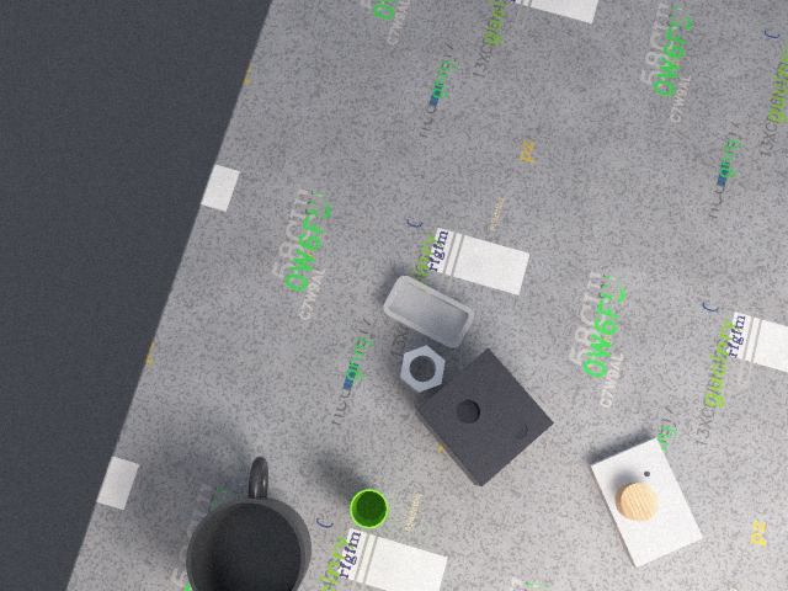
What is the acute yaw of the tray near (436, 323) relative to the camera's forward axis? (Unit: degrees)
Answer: 64°.
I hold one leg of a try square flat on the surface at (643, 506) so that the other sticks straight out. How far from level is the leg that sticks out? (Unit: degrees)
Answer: 90°.
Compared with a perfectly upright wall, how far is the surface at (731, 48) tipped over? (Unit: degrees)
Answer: 90°.
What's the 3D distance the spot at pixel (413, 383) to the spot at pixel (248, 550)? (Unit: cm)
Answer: 21.3 cm.
